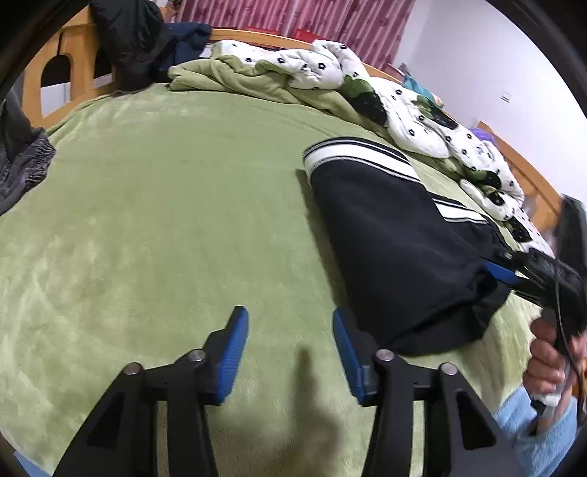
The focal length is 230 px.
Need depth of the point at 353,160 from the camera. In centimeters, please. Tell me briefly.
From the viewpoint of this photo, the point at 353,160 is 24.7 cm away.
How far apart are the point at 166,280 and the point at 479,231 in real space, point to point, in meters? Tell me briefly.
Going straight from the point at 166,280 to the point at 479,231 covers 0.519 m.
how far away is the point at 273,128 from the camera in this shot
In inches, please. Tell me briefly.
The camera is separated from the point at 273,128 by 16.3 in.
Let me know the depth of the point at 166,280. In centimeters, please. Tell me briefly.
Along the camera's viewing axis, the point at 166,280 is 15.2 cm out.
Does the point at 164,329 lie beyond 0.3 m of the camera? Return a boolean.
false
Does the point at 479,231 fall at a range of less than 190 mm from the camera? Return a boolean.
false
